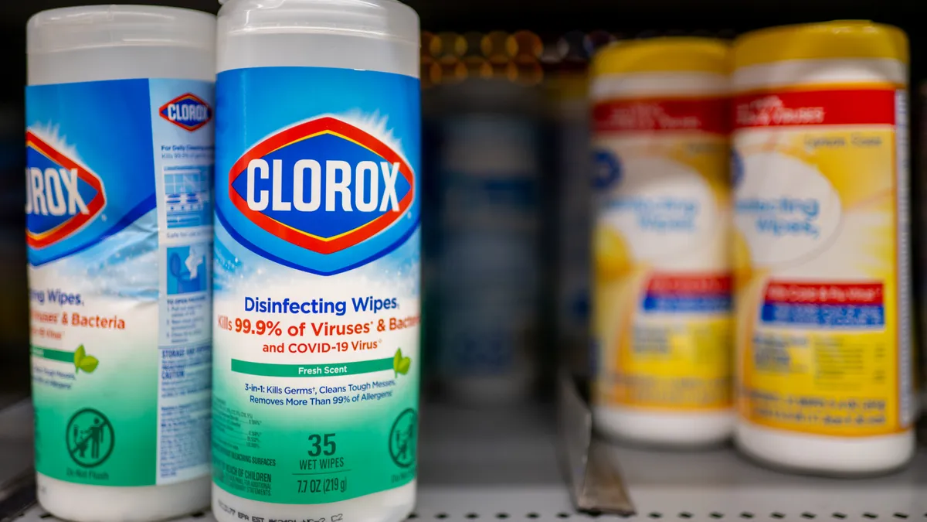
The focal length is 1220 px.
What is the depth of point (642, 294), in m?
0.605
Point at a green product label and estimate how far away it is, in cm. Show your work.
Position in the image: (120, 280)
Opposite edges: (117, 82), (123, 486)
Span in the image = √((123 - 117)² + (486 - 82)²) = 404 px
Physical span ≈ 16.3 cm
Depth = focal length × physical span / span in the image = 1220 × 16.3 / 404 = 49.2 cm
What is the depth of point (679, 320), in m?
0.601
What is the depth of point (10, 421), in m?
0.598
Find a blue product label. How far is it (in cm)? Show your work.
Position in the image: (316, 283)
Opposite edges: (312, 503), (320, 68)
Span in the image = √((320 - 312)² + (503 - 68)²) = 435 px
Physical span ≈ 16.8 cm
Depth = focal length × physical span / span in the image = 1220 × 16.8 / 435 = 47.1 cm
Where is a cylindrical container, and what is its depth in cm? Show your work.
Position in the image: (824, 248)
Opposite edges: (820, 25), (828, 471)
Span in the image = √((828 - 820)² + (471 - 25)²) = 446 px
Physical span ≈ 20.3 cm
Depth = focal length × physical span / span in the image = 1220 × 20.3 / 446 = 55.5 cm
